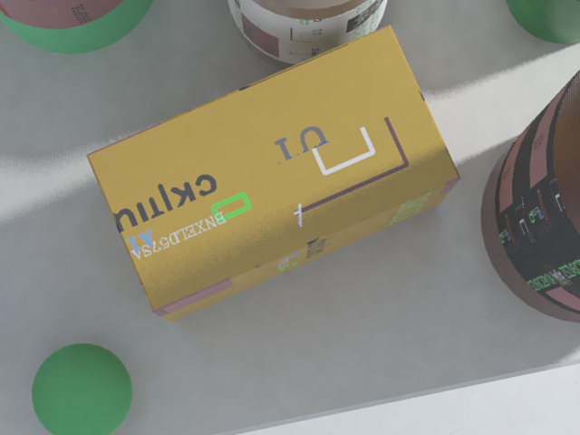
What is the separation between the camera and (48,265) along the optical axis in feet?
1.82

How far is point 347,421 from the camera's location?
134.2 centimetres

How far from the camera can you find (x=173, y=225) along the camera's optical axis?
1.582 ft

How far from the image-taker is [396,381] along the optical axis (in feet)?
1.80

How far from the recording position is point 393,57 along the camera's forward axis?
1.608 ft

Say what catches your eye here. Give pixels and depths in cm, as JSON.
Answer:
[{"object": "ball", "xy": [82, 391], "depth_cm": 50.9}]

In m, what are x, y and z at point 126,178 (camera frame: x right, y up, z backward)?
(-0.060, 0.014, -0.484)

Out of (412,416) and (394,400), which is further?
(412,416)

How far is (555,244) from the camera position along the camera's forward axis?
1.426 ft

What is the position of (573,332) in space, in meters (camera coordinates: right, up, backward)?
(0.118, -0.048, -0.551)

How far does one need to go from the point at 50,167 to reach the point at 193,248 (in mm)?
108

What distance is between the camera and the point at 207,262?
481 millimetres

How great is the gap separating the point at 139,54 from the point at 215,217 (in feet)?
0.38

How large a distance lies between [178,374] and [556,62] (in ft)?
0.68

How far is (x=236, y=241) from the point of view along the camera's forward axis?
481mm

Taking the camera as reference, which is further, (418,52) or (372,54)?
(418,52)

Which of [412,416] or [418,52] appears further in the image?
[412,416]

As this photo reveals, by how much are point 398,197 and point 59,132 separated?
6.34 inches
